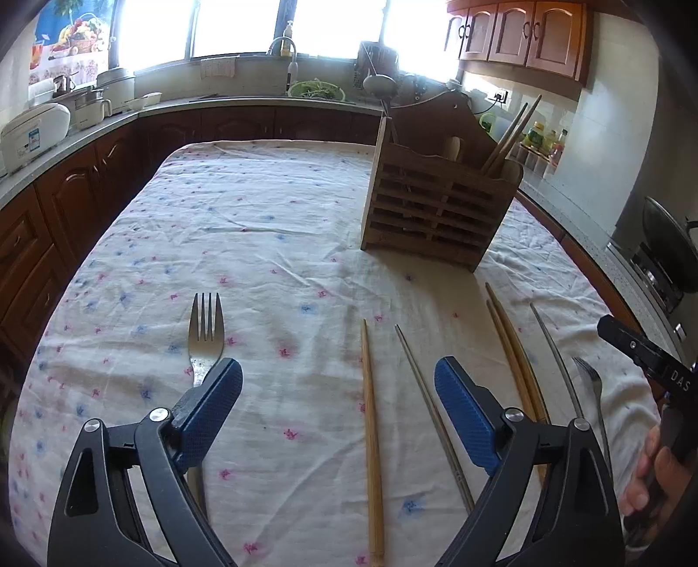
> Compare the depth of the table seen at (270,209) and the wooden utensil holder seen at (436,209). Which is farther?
Out of the table seen at (270,209) and the wooden utensil holder seen at (436,209), the one further from the camera is the table.
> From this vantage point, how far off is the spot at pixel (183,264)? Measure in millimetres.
The distance from the camera to the spot at pixel (183,264) is 226 mm.
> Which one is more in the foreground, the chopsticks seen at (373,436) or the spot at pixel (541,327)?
Between the chopsticks seen at (373,436) and the spot at pixel (541,327), the one more in the foreground is the chopsticks seen at (373,436).
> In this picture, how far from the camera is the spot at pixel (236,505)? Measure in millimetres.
The distance from the camera to the spot at pixel (236,505) is 102 mm.
